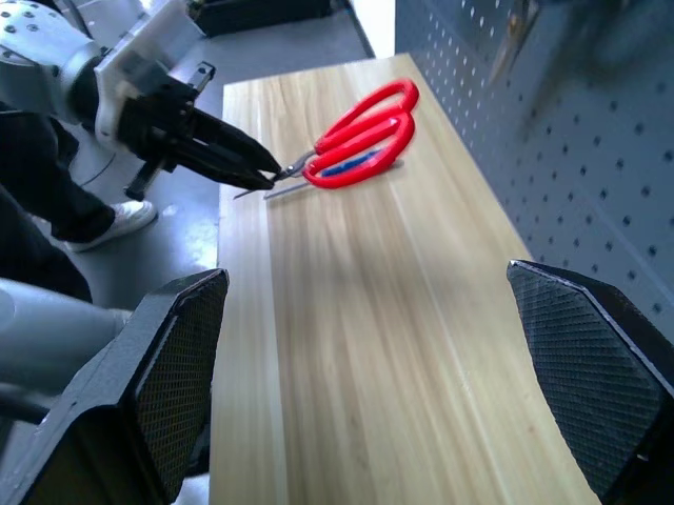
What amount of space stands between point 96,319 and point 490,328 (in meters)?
0.384

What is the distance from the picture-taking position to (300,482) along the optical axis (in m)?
0.263

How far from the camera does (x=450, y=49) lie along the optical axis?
0.463 metres

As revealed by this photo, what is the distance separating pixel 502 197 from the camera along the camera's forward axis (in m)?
0.395

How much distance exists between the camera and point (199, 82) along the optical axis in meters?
0.301

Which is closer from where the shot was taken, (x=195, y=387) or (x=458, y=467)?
(x=195, y=387)

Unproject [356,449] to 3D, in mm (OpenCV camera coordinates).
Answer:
(17, 132, 272)

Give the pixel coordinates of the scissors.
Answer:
(358, 130)

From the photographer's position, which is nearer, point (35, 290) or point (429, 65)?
point (35, 290)

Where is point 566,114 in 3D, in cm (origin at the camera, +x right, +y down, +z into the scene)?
(15.9, -9.2, 27.6)

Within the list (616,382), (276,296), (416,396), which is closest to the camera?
(616,382)

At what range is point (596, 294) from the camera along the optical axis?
7.4 centimetres

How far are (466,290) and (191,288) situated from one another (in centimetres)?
29.6

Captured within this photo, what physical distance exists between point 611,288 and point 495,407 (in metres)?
0.235

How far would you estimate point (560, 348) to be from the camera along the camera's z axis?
0.082 m

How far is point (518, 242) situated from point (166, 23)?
32.4 centimetres

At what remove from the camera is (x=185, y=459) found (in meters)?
0.075

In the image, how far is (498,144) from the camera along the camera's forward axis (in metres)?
0.387
